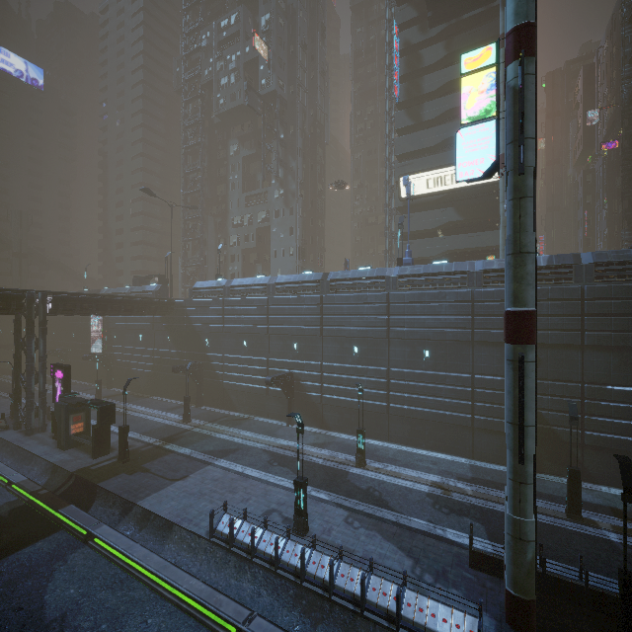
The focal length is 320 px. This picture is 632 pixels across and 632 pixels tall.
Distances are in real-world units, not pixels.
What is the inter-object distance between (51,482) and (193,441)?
8.73 metres

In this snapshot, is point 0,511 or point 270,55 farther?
point 270,55

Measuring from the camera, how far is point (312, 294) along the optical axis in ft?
94.8

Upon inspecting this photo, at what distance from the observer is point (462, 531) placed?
14.7 meters

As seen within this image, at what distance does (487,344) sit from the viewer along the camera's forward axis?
21.8 meters

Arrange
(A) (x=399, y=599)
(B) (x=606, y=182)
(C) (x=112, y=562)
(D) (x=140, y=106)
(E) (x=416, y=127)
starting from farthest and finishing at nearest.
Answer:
(D) (x=140, y=106), (B) (x=606, y=182), (E) (x=416, y=127), (C) (x=112, y=562), (A) (x=399, y=599)

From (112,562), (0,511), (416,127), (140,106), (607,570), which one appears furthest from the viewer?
(140,106)

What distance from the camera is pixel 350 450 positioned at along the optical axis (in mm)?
23609

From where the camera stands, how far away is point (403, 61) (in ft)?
118

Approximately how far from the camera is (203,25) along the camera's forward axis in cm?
5294

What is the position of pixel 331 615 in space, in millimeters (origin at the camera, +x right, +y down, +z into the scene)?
(531, 10396, 10961)

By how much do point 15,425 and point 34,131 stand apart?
80.7 metres

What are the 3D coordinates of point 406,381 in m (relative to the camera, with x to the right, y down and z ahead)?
(7.00, 5.09, 24.48)

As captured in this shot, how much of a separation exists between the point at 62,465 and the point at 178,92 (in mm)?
63407

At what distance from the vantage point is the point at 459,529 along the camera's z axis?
48.7 feet

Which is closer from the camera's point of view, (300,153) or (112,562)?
(112,562)

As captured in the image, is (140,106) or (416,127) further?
(140,106)

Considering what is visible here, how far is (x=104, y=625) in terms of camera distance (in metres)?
11.3

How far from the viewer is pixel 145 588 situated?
12898 mm

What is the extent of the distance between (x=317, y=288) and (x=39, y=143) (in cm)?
8889

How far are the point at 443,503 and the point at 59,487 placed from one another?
2317 centimetres

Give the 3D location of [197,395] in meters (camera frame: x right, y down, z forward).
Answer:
(-13.00, 8.76, 34.81)

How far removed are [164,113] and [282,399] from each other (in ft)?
235
